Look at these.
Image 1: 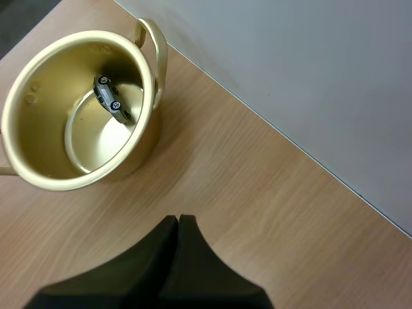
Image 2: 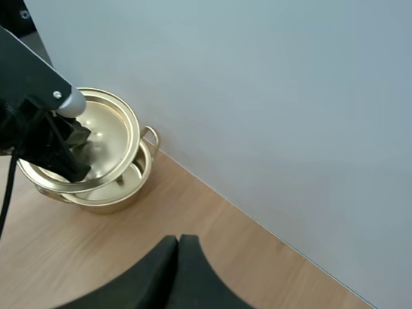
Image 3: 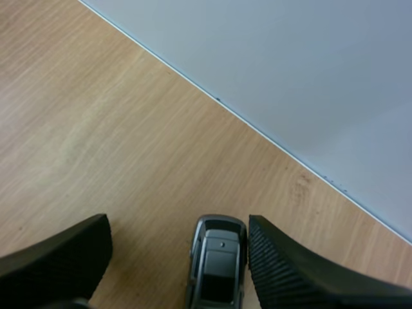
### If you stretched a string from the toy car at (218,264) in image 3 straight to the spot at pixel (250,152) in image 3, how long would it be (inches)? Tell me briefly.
Somewhere around 2.7 inches.

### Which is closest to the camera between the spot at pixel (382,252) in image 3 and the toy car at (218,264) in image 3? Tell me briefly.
The closer one is the toy car at (218,264) in image 3.

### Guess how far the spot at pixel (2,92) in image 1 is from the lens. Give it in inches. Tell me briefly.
Looks like 14.3 inches.

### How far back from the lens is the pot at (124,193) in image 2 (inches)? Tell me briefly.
Depth: 18.6 inches.

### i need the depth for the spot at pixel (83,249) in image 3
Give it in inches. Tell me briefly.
Around 3.6 inches.

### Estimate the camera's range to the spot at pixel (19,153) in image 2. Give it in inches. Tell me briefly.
Looks like 11.5 inches.

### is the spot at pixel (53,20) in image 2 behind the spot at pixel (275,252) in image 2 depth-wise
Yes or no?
yes

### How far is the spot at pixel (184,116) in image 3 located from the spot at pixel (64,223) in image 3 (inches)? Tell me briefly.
Roughly 3.4 inches.

